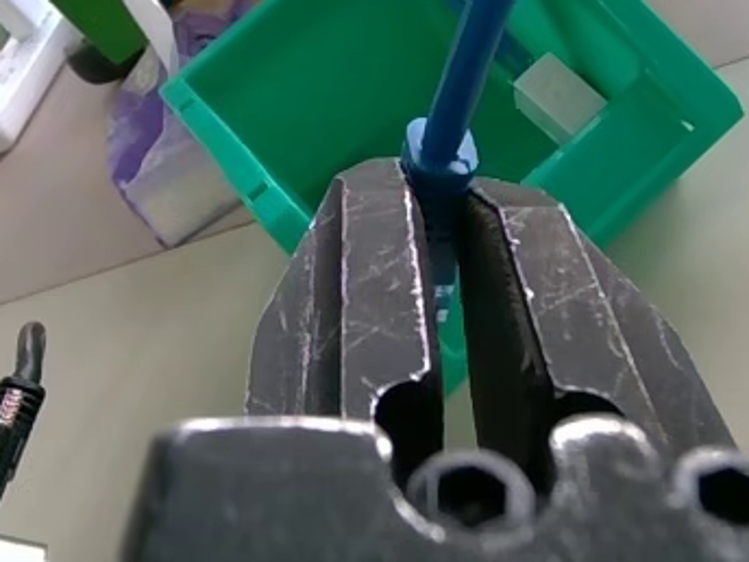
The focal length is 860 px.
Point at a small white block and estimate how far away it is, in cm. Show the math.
Location: (558, 92)
Endpoints: (533, 124), (579, 74)
Span in pixels = √((579 - 533)² + (124 - 74)²) = 68 px
True span ≈ 2.2 cm
Distance from the camera = focal length · true span / span in pixels = 860 · 2.2 / 68 = 27.8 cm
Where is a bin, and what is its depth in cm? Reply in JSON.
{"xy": [316, 68], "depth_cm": 35.0}
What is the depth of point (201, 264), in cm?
37.6
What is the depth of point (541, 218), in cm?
8.3
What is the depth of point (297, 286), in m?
0.074
